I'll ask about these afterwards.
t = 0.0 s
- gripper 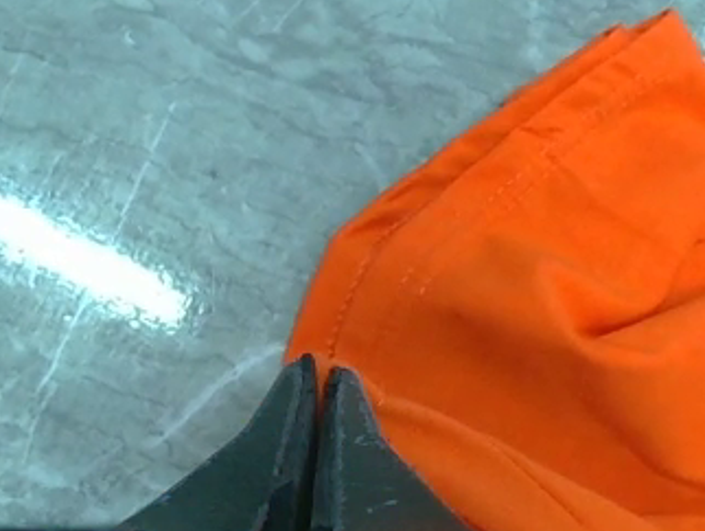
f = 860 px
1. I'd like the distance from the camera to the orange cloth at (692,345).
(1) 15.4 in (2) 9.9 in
2
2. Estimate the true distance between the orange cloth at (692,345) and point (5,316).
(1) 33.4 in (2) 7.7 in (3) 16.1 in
2
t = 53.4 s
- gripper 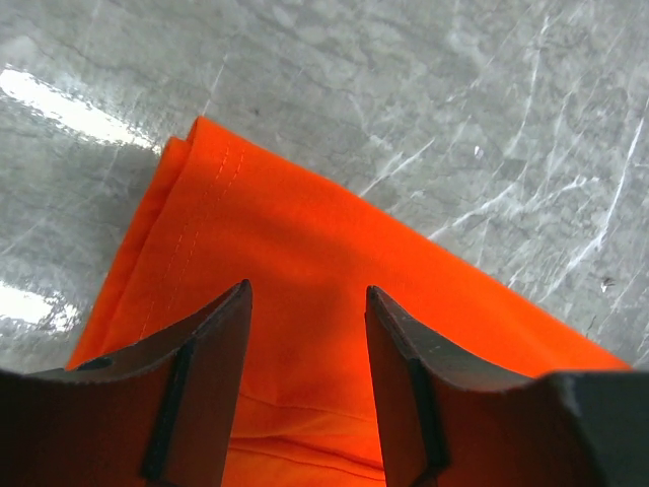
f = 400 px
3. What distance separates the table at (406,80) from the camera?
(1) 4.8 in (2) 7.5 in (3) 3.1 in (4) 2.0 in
2
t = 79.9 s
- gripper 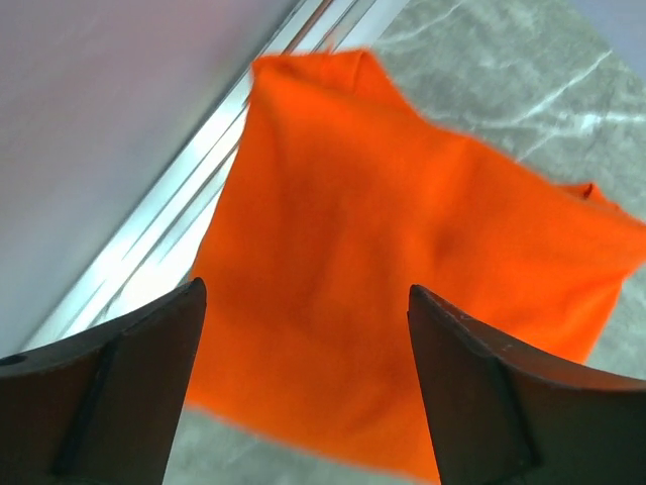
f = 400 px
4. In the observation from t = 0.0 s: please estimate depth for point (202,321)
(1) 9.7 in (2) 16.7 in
1
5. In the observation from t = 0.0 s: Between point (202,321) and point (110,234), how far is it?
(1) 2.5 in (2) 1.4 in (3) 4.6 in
2
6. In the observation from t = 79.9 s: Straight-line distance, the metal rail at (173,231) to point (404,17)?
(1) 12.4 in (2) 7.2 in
2
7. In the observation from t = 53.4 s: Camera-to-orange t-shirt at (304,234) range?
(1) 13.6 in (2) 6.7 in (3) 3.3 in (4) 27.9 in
2
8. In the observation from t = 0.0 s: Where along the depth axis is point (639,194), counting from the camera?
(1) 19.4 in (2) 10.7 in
2
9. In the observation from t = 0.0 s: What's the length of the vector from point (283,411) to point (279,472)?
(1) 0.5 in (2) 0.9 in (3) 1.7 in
2
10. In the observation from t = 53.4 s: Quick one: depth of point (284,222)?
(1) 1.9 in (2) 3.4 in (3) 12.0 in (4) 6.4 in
4
